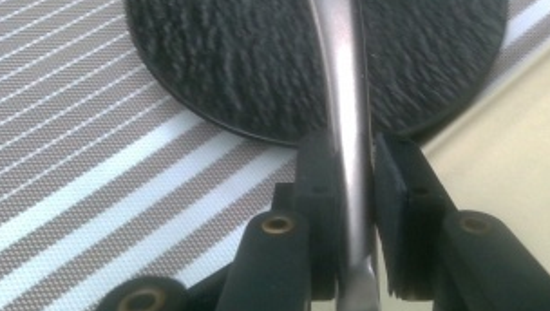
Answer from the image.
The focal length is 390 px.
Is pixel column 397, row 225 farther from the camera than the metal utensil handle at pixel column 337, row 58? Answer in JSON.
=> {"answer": false}
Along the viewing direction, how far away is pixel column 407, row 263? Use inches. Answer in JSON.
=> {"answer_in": 2.9}
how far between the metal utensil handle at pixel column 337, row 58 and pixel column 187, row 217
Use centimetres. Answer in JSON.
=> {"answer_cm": 12.1}
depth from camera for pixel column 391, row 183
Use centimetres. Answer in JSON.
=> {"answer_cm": 7.8}
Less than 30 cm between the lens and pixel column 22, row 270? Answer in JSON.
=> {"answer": true}
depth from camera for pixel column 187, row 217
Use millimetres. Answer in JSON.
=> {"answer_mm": 190}
